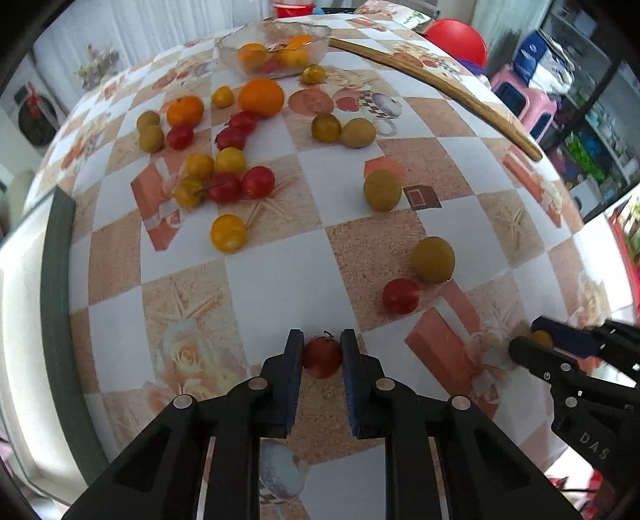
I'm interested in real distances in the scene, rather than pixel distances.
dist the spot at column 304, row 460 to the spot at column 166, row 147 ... 26.0 centimeters
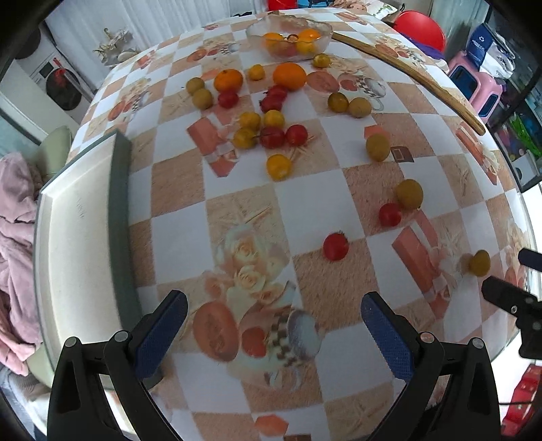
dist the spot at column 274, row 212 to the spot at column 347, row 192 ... 6.6 centimeters
